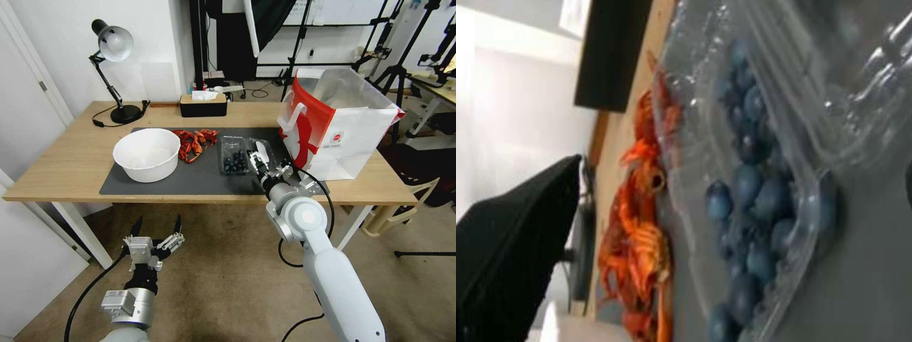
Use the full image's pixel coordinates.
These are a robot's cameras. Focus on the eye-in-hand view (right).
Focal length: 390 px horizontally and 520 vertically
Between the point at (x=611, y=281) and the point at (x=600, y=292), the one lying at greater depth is the point at (x=600, y=292).
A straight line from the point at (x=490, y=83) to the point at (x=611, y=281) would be 361 millimetres long.
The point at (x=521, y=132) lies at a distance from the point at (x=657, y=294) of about 485 millimetres.
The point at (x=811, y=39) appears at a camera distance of 201 millimetres.
